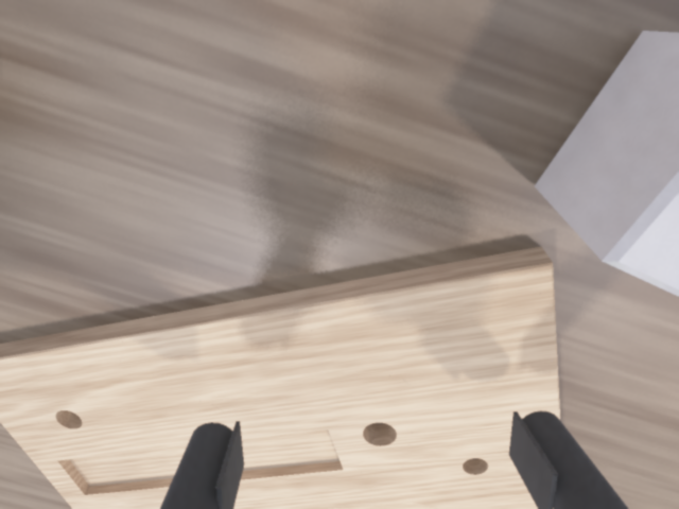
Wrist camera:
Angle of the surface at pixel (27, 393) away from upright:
90°
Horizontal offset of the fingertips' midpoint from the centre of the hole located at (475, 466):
5 centimeters
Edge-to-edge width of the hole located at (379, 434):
1 centimeter
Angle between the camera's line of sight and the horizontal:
62°
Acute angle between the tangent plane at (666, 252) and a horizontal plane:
0°
